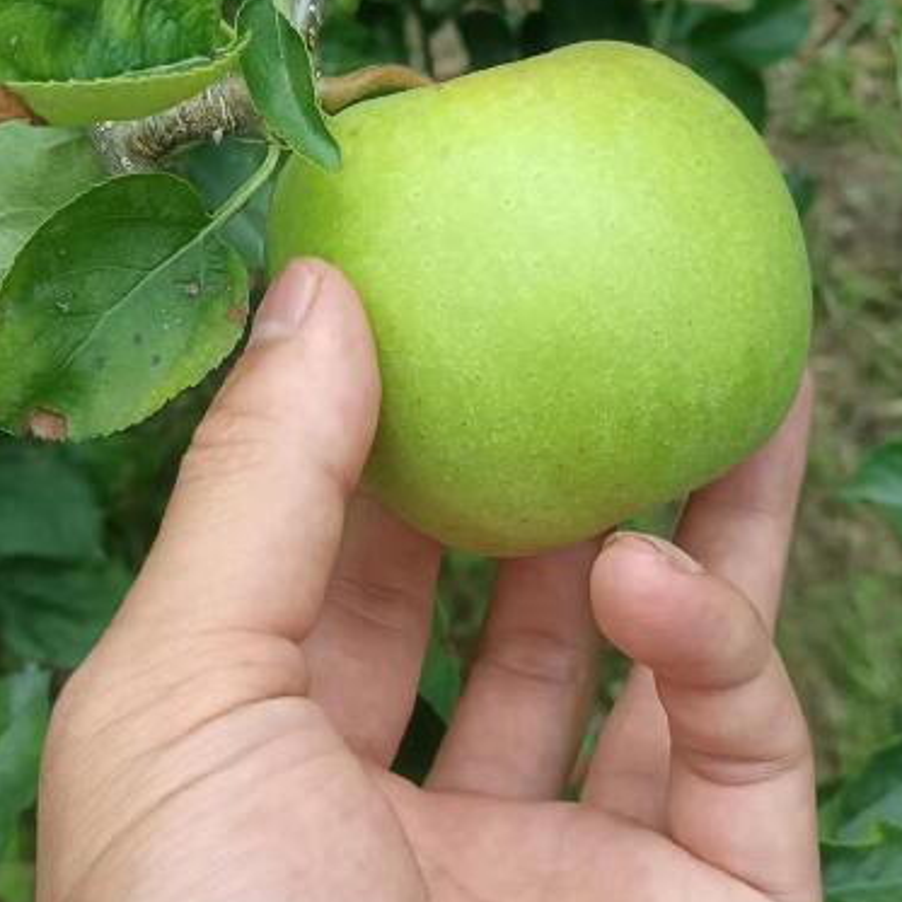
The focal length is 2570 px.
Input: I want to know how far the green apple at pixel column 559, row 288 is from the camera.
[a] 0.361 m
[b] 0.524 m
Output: a
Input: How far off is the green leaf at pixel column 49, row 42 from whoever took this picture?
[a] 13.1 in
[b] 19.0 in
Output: a
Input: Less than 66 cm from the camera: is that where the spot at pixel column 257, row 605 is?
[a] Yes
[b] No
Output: a
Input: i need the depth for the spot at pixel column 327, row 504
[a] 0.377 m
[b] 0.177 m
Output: a
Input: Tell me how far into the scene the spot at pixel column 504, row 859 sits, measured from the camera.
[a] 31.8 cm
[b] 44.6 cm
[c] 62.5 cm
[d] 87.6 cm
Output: b
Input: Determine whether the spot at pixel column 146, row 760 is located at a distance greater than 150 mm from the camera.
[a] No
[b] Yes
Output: b
